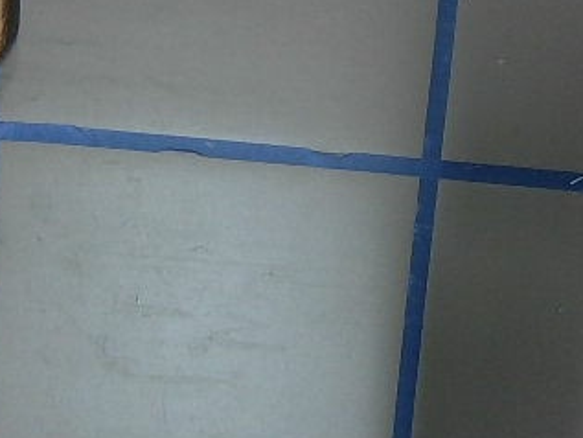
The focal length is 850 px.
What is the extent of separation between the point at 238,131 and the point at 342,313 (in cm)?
11.3

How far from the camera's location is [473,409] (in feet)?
1.508

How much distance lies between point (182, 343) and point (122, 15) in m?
0.180

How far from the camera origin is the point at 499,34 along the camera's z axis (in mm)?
433

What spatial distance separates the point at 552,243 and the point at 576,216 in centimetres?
1.9

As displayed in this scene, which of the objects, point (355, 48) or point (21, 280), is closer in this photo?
point (355, 48)

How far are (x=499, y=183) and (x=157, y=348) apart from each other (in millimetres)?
206

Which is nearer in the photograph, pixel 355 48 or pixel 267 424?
pixel 355 48

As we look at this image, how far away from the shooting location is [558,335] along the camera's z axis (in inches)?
17.73

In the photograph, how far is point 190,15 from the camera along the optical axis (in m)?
0.447

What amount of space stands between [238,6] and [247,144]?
7.2 cm

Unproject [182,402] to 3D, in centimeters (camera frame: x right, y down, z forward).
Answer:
(-6.0, 10.1, 47.5)

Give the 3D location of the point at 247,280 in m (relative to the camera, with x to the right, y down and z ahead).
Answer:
(-0.024, 0.033, 0.462)

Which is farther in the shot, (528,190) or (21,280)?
(21,280)

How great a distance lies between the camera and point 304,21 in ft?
1.448

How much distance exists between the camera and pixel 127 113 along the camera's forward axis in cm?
45.7

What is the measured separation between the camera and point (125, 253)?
467 millimetres

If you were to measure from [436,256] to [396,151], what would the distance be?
60 mm

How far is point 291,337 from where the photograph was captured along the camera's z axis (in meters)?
0.464

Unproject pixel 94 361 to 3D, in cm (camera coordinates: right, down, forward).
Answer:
(-10.9, 7.9, 47.7)

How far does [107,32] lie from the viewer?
1.483 feet
